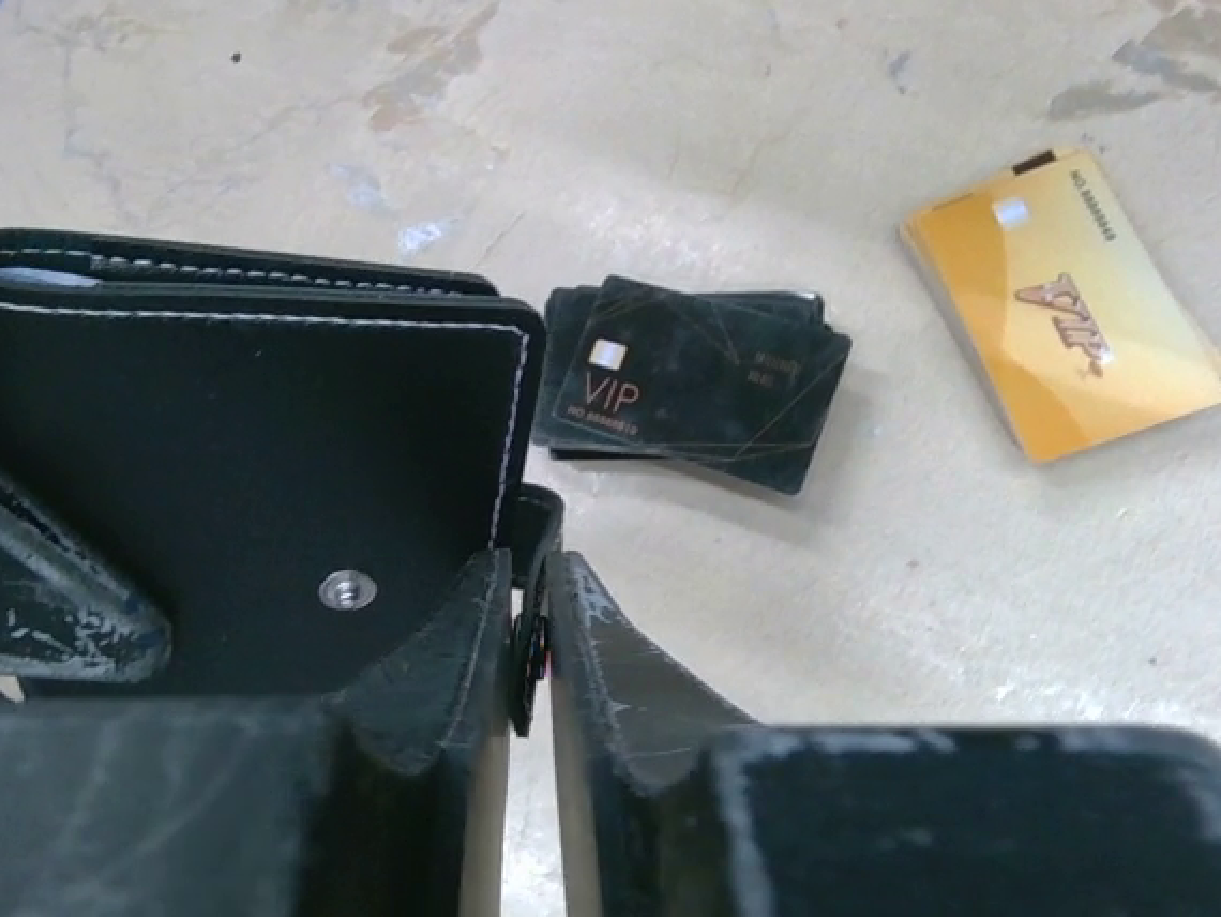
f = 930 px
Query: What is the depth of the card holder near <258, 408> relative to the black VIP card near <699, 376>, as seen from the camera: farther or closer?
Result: Closer
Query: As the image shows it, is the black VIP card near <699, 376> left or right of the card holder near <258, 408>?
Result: Right
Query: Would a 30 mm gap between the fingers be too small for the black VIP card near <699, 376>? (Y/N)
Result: Y
